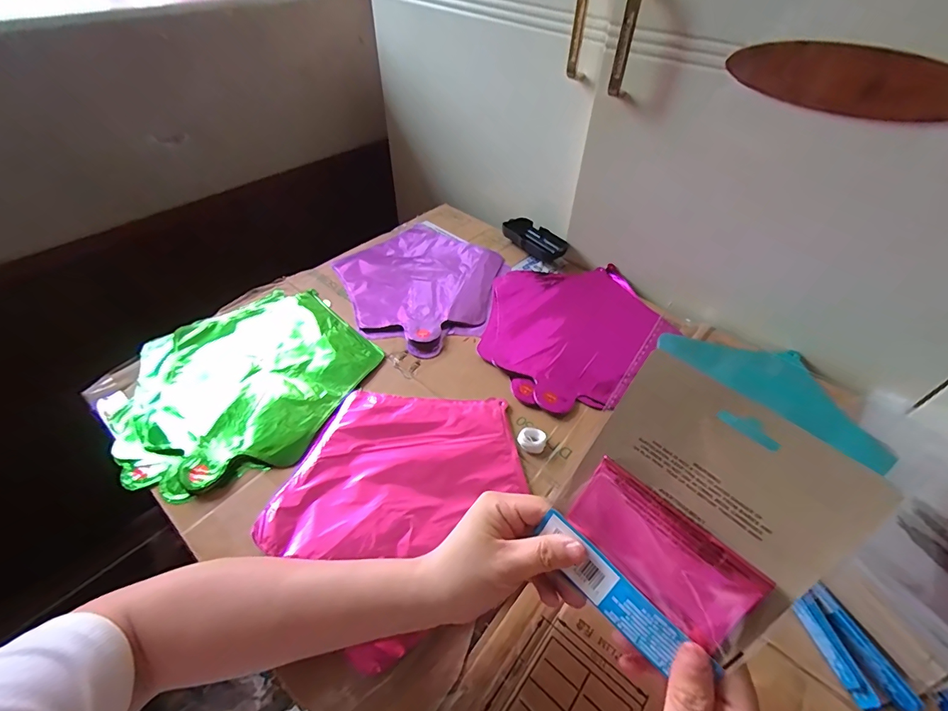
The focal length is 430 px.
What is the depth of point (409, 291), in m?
0.59
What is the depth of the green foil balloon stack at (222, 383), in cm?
46.4
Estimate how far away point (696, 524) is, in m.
0.22
